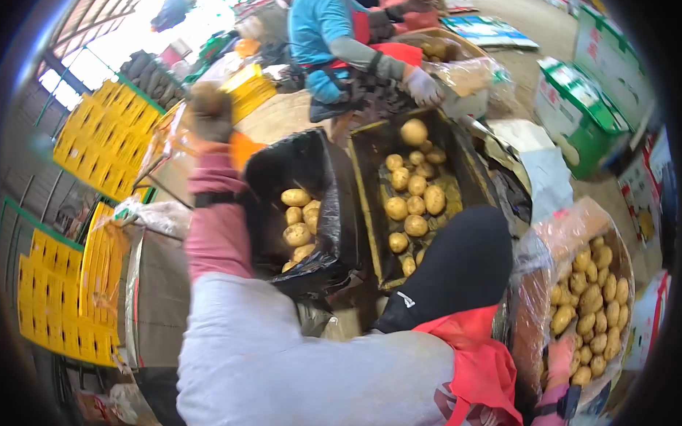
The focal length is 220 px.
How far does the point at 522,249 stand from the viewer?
1.437 feet

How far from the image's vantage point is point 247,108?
1.676 meters

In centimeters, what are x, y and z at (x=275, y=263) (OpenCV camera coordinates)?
(-23.9, 18.4, 77.9)

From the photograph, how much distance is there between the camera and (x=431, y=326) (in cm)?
34.3

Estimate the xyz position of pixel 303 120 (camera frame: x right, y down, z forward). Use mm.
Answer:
(-266, -661, 1483)

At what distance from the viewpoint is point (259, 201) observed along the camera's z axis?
0.751m

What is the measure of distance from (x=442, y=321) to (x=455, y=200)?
59.0 centimetres

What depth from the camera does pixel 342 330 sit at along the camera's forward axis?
0.764 meters

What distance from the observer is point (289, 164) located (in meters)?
0.778

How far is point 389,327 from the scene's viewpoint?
39.8cm

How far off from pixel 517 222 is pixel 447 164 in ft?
1.256

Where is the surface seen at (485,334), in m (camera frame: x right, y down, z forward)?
(0.277, 0.227, 0.312)

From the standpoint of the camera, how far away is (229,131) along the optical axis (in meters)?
0.365

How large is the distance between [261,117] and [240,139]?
0.824m

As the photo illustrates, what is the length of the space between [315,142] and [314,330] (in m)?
0.679

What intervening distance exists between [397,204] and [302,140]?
40.8 centimetres

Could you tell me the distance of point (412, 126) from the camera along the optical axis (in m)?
0.673
